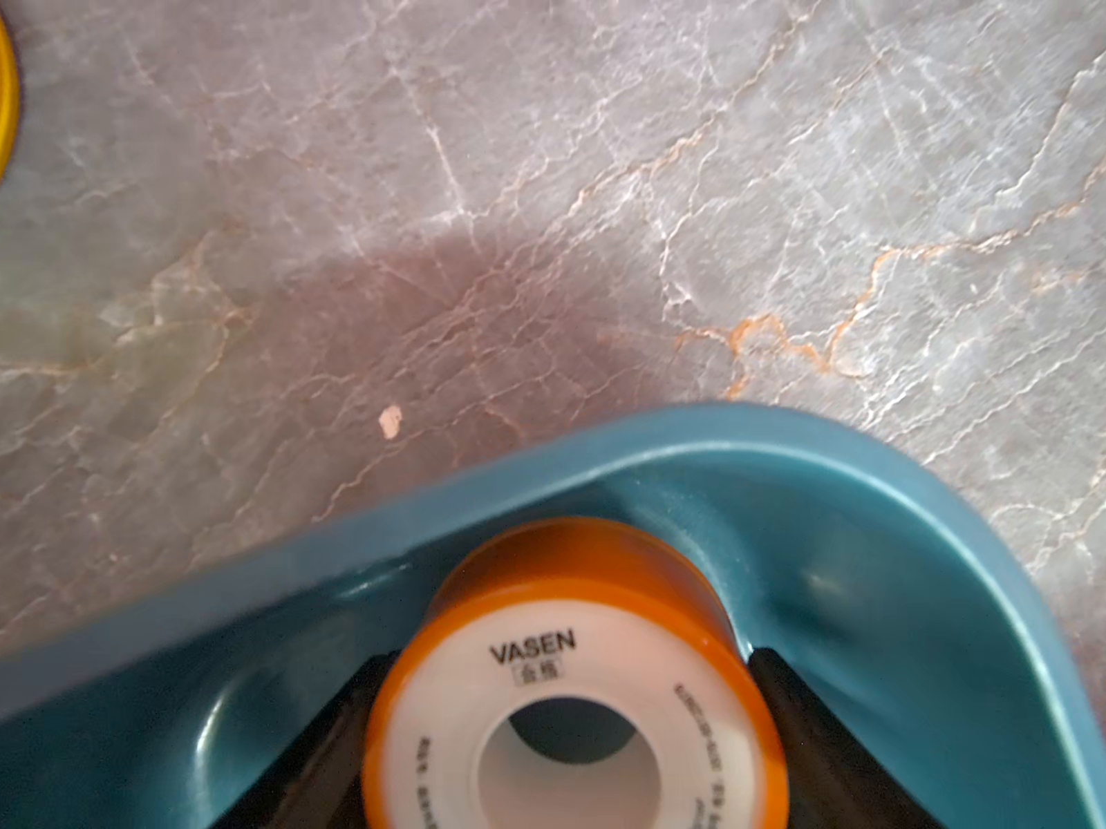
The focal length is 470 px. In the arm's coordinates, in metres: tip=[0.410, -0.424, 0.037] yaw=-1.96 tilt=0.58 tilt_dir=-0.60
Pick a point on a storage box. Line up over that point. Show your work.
Storage box: pixel (845, 459)
Where the gripper would land: (559, 636)
Error right in the picture ≈ 0.029 m
Error up in the picture ≈ 0.041 m
Picture right, in the arm's axes = (cos(yaw), sin(yaw)) = (cos(-1.96), sin(-1.96)) = (-0.379, -0.925)
Picture up, in the arm's axes = (-sin(yaw), cos(yaw)) = (0.925, -0.379)
Move = error right × picture right + error up × picture up = 0.029 × (-0.379, -0.925) + 0.041 × (0.925, -0.379) = (0.027, -0.042) m
Goal = tip + move = (0.410, -0.424) + (0.027, -0.042) = (0.437, -0.466) m
Distance to move = √(0.027² + (-0.042)²) = 0.050 m
Already lined up (within 0.02 m)? 0.050 ≥ 0.02, so no
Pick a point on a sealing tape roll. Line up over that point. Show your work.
Sealing tape roll: pixel (576, 624)
Where the gripper would land: (559, 636)
Error right in the picture ≈ -0.003 m
Error up in the picture ≈ 0.019 m
Picture right, in the arm's axes = (cos(yaw), sin(yaw)) = (cos(-1.96), sin(-1.96)) = (-0.379, -0.925)
Picture up, in the arm's axes = (-sin(yaw), cos(yaw)) = (0.925, -0.379)
Move = error right × picture right + error up × picture up = -0.003 × (-0.379, -0.925) + 0.019 × (0.925, -0.379) = (0.019, -0.004) m
Goal = tip + move = (0.410, -0.424) + (0.019, -0.004) = (0.429, -0.428) m
Distance to move = √(0.019² + (-0.004)²) = 0.019 m
Already lined up (within 0.02 m)? 0.019 < 0.02, so yes
